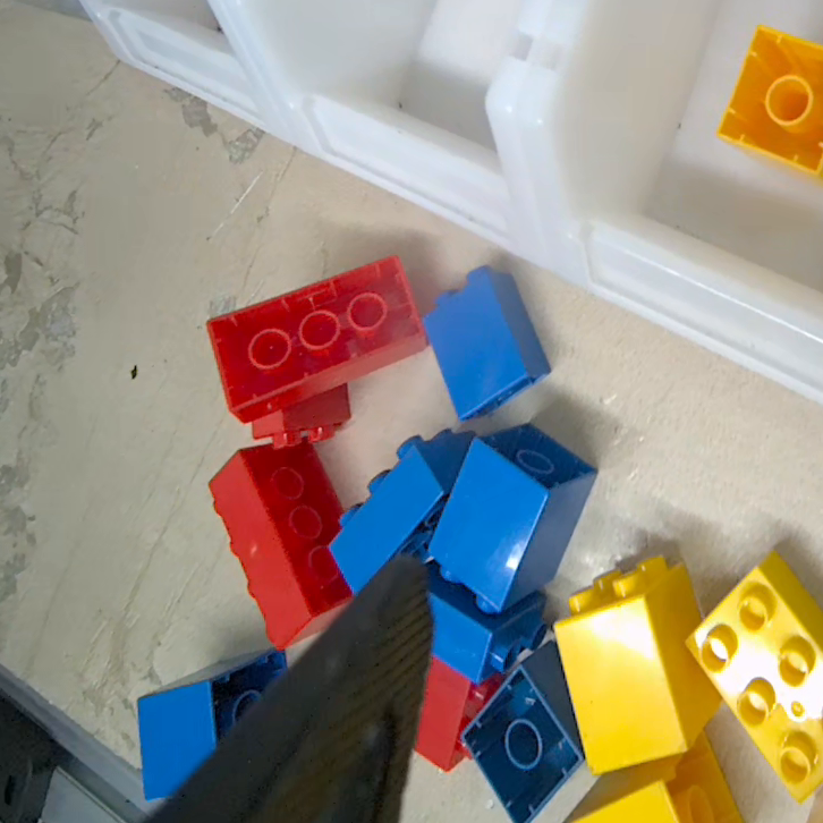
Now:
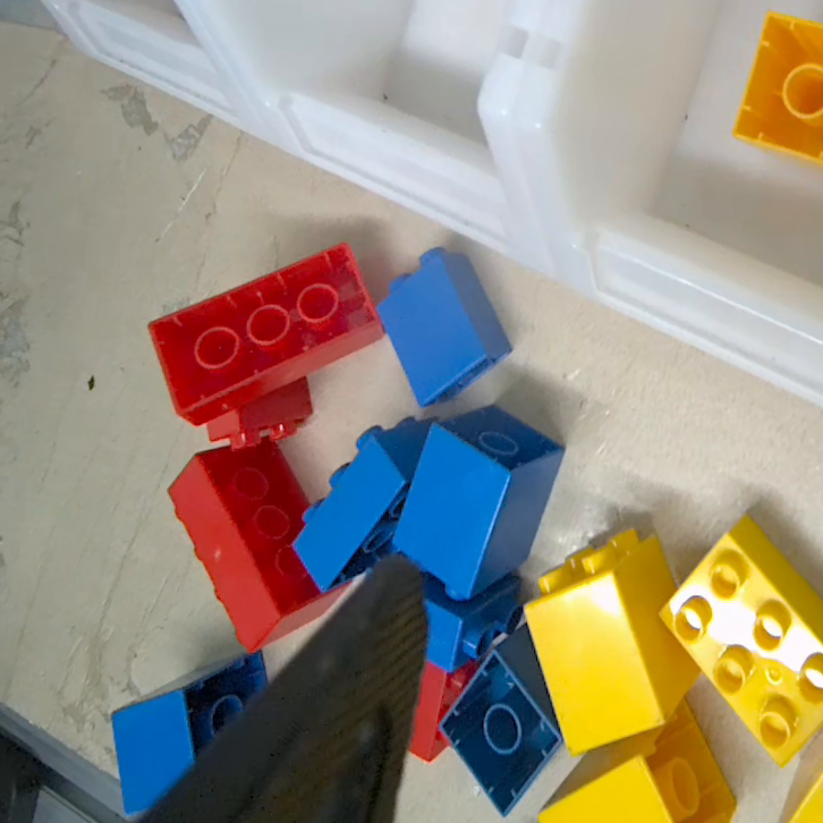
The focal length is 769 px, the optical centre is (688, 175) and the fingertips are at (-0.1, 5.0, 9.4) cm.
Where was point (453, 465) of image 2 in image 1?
[492, 481]
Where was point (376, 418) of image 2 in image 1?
[415, 428]
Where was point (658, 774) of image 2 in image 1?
[677, 801]
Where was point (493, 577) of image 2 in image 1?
[522, 593]
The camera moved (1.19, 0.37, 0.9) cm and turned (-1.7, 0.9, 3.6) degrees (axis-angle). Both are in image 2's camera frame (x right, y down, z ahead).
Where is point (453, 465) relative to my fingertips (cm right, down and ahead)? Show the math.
Same point in image 1: (492, 481)
Lens distortion: small
Corrected for the turn = (492, 481) rotated by (1.7, -0.9, -3.6) degrees = (500, 468)
Parallax in x = 500 - 453 = 47 px
Pixels from centre = 500 - 688 = -188 px
Depth = (focal length * move right - pixels from centre * move ahead) / parallax = (769 * 1.19 - (-188) * 0.9) / 47 = (915.11 - (-169.2)) / 47 = 1084.31 / 47 = 23.1 cm
Right of the camera: about -7.0 cm
Down from the camera: about 8.1 cm
Offset = (right, down, depth) - fingertips = (-7.0, 8.1, 23.1) - (-0.1, 5.0, 9.4) = (-6.9, 3.1, 13.7) cm
Between the fingers? no
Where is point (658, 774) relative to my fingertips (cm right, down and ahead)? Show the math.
Same point in image 1: (677, 801)
Lens distortion: small
Corrected for the turn = (677, 801) rotated by (1.7, -0.9, -3.6) degrees = (703, 764)
Parallax in x = 703 - 658 = 45 px
Pixels from centre = 703 - 688 = 15 px
Depth = (focal length * move right - pixels from centre * move ahead) / parallax = (769 * 1.19 - 15 * 0.9) / 45 = (915.11 - 13.5) / 45 = 901.61 / 45 = 20.0 cm
Right of the camera: about -0.8 cm
Down from the camera: about 14.6 cm
Offset = (right, down, depth) - fingertips = (-0.8, 14.6, 20.0) - (-0.1, 5.0, 9.4) = (-0.7, 9.6, 10.6) cm
Between the fingers? no
